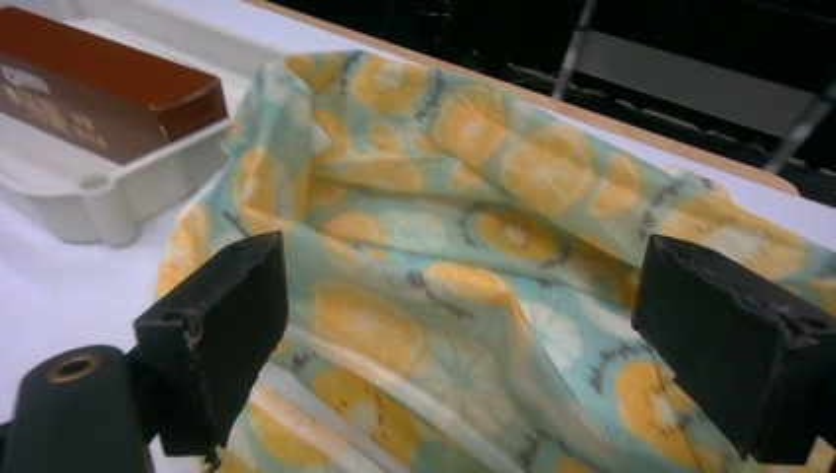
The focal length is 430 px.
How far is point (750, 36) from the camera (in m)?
1.344
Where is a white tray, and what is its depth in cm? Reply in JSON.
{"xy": [85, 196], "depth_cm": 19.7}
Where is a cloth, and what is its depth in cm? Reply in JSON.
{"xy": [468, 217], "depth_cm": 26.6}
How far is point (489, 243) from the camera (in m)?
0.252
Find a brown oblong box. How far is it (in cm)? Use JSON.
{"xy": [121, 101], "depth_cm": 22.5}
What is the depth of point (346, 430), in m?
0.154
